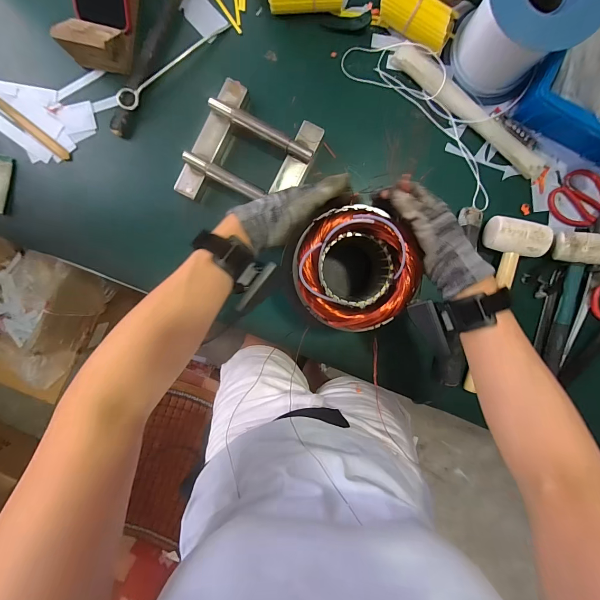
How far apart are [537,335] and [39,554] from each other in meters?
0.67

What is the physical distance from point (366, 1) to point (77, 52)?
1.487 ft

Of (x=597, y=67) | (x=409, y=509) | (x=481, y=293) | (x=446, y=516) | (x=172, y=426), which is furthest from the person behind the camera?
(x=446, y=516)

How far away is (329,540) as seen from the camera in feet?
0.71

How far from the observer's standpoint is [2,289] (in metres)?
1.00

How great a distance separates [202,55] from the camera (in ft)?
1.70

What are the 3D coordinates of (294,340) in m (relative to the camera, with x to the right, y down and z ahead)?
(-0.010, 0.076, 0.601)

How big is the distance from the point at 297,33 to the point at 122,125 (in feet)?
1.05

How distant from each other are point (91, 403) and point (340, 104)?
0.55 metres

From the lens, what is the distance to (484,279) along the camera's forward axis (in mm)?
326

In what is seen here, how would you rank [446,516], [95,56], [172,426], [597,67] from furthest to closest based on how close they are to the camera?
[446,516] > [172,426] > [95,56] > [597,67]

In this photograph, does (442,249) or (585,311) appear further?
(585,311)

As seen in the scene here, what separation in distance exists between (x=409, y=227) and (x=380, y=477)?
28.1 centimetres

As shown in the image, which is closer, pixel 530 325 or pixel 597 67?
pixel 597 67

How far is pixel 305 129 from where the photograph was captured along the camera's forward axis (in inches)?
20.08

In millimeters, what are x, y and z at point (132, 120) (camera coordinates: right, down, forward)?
(-273, -294, 524)

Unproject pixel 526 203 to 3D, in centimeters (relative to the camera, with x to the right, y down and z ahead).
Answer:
(37.7, -16.1, 53.4)

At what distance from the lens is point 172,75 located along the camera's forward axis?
0.52 m

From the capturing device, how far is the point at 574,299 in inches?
20.84

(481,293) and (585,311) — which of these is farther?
(585,311)

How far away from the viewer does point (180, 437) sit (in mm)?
796

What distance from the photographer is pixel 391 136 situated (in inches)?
21.20

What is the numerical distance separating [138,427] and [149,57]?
0.56m
